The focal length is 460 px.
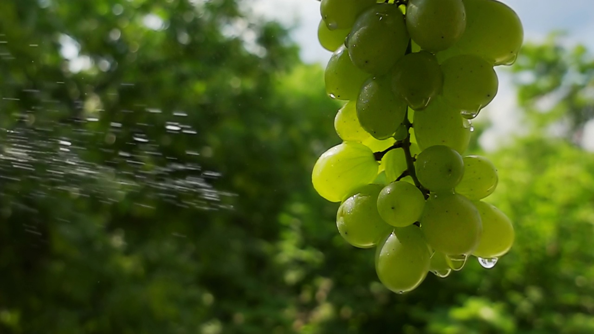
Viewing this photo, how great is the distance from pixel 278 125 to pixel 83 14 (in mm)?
513

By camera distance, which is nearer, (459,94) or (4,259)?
(459,94)

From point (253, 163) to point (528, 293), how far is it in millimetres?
684

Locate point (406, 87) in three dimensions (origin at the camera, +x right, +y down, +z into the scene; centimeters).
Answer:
(5, -4, 22)

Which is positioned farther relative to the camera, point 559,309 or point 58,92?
point 559,309

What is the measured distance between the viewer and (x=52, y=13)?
0.75 meters

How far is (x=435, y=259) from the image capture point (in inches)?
9.7

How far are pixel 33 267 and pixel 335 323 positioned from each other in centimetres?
72

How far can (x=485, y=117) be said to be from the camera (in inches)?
49.8

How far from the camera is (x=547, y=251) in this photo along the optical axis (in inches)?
41.1

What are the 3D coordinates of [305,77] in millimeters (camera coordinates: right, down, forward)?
(24, -252, 1286)

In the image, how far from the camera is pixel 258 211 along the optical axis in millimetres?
1168

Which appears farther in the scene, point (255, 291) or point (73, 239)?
point (255, 291)

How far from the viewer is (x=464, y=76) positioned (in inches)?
8.8

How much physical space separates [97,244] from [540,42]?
1136 mm

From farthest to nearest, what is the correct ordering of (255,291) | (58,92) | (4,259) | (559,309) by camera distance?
1. (255,291)
2. (559,309)
3. (4,259)
4. (58,92)

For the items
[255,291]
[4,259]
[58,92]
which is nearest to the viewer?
[58,92]

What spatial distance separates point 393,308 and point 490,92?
1.06 metres

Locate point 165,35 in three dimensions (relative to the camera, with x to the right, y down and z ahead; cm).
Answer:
(-25, -25, 89)

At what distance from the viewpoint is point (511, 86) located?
1.21 meters

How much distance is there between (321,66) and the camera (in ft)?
4.18

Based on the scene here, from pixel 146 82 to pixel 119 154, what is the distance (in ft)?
0.81

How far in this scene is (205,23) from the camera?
93cm
